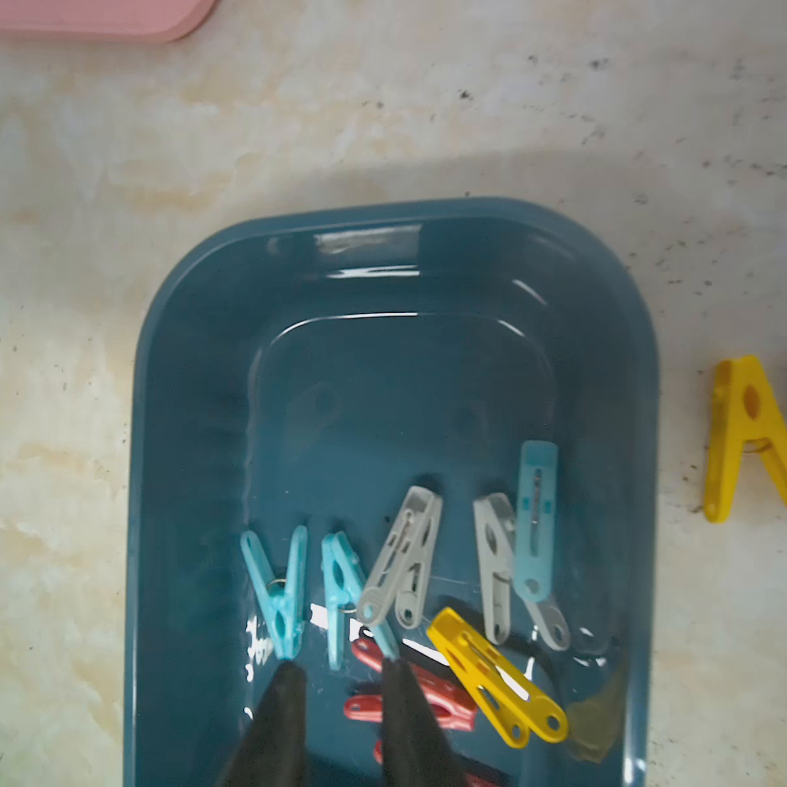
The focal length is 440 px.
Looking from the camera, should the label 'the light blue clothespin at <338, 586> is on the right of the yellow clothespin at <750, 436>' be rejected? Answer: yes
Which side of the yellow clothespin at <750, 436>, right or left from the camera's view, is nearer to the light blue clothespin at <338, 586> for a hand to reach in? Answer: left
